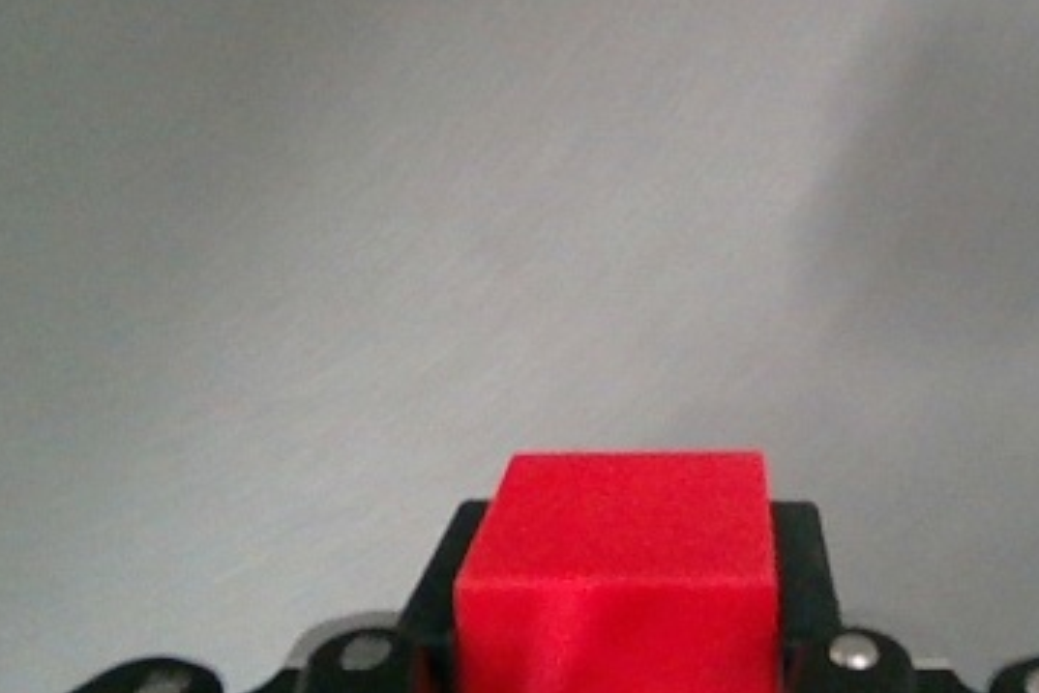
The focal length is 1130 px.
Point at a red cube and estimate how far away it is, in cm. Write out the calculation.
Position in the image: (616, 575)
Edge pixels: (460, 656), (779, 656)
Span in pixels = 779 - 460 = 319 px
Real span ≈ 3.4 cm
Distance from the camera = focal length × real span / span in pixels = 1130 × 3.4 / 319 = 12.0 cm
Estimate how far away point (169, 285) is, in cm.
25.1
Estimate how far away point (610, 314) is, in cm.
23.3
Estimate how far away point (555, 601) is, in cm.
11.8
